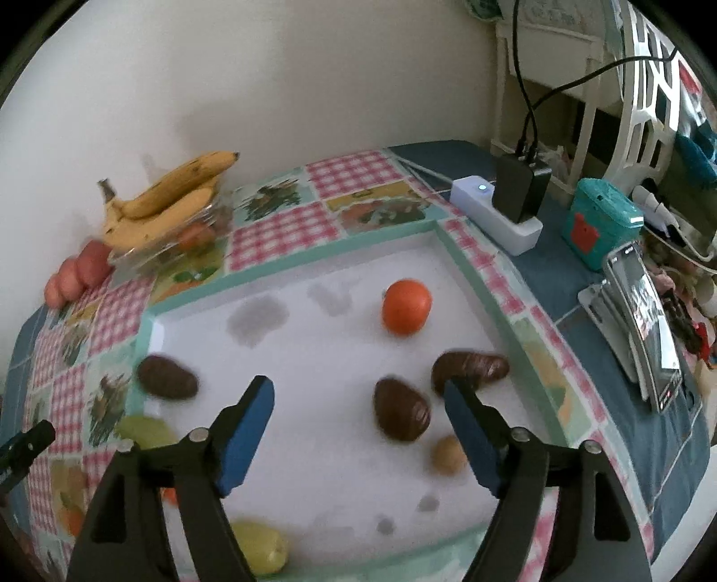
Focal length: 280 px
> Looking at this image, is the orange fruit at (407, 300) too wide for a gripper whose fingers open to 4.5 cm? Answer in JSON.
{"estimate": false}
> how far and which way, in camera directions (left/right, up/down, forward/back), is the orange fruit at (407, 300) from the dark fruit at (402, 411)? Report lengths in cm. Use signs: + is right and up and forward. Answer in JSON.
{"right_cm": 0.8, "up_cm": 6.2, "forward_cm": 3.6}
